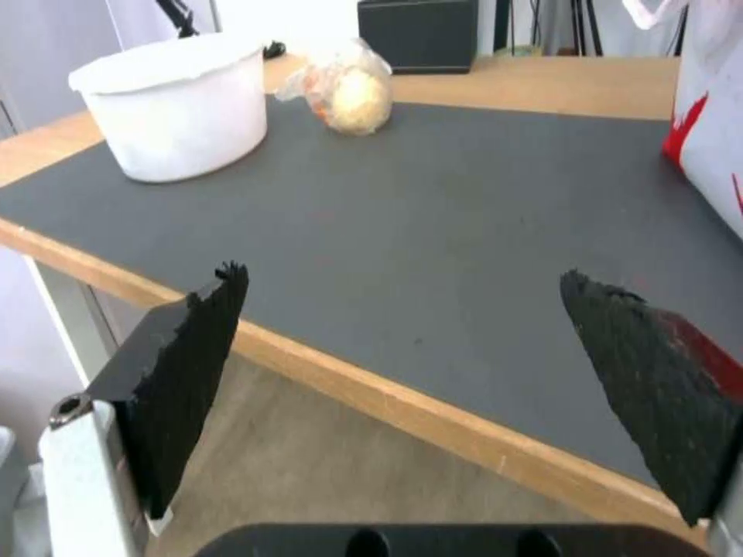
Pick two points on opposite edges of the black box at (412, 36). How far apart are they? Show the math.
Real size ≈ 20.4 cm
Opposite edges: (361, 36), (476, 36)
Size in the image = 476 − 361 = 115 px
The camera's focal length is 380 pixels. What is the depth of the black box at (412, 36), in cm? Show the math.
Depth = focal length × real size / size in the image = 380 × 20.4 / 115 = 67.4 cm
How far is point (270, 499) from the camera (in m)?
1.115
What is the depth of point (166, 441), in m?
0.081
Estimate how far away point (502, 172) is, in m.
0.405
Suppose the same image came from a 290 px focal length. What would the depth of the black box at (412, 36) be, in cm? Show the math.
Depth = focal length × real size / size in the image = 290 × 20.4 / 115 = 51.4 cm
